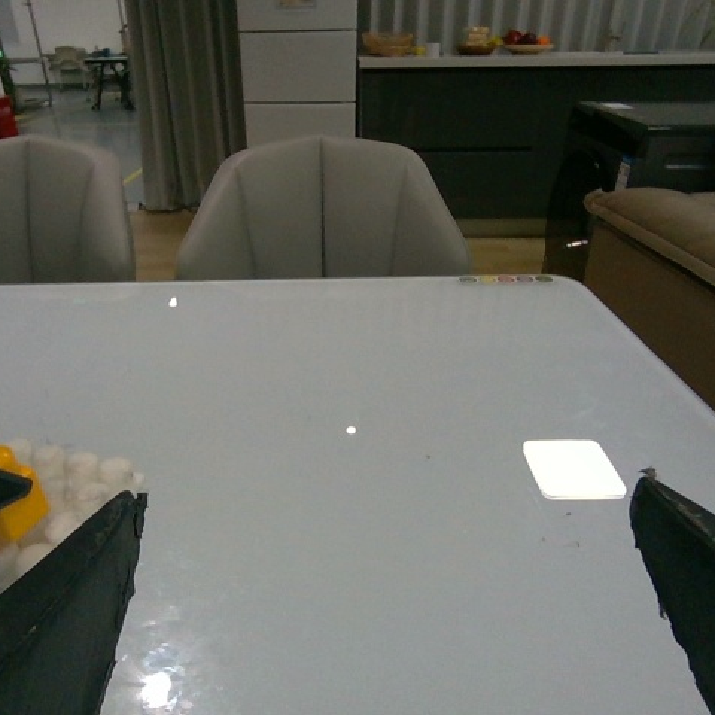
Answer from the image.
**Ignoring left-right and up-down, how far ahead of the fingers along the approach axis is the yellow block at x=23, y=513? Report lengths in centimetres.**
21 centimetres

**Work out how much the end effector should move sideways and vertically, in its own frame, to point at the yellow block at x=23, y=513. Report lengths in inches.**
8 inches left, 8 inches down

